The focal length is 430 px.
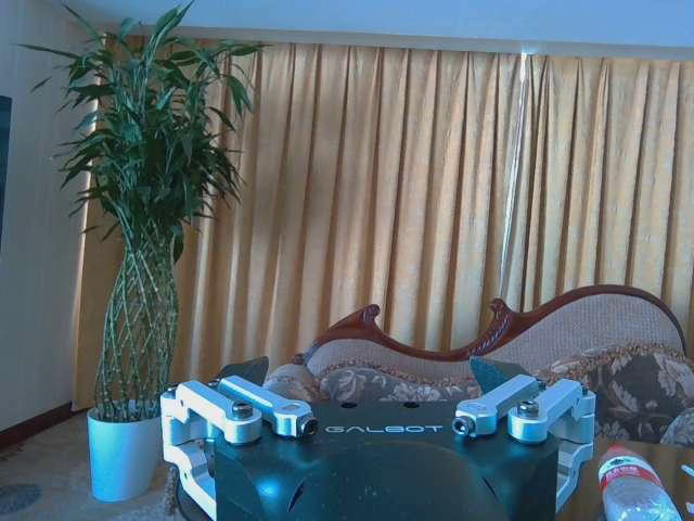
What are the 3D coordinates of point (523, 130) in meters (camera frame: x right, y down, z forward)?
(0.997, -0.776, 2.426)

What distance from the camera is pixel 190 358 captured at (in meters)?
2.55

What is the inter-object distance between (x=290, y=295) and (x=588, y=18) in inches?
80.95

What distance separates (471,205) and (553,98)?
2.576 feet

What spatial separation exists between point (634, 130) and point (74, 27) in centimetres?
321.6

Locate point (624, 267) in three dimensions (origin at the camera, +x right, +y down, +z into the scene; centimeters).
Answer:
(156.5, 0.5, 240.6)

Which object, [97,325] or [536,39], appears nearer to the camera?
[536,39]

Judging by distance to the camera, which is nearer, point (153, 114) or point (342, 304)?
point (153, 114)

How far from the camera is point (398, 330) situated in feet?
8.11

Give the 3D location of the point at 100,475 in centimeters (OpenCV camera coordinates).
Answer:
(-104.7, 88.2, 178.5)

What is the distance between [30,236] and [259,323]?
128.9cm

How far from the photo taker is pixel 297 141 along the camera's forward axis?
8.304 feet

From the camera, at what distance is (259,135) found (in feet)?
8.35

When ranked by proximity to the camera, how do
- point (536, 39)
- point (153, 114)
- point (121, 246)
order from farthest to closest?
point (121, 246) > point (536, 39) > point (153, 114)

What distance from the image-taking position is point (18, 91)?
6.819 ft

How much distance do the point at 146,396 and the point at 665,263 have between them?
110.31 inches

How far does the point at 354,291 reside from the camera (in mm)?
2497

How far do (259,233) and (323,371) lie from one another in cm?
111.7

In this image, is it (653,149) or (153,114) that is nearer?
(153,114)

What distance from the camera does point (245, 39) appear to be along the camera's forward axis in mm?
2504

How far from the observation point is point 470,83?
2453mm

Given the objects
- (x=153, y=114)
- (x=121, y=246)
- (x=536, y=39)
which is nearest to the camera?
(x=153, y=114)

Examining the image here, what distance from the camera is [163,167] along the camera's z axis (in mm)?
1807
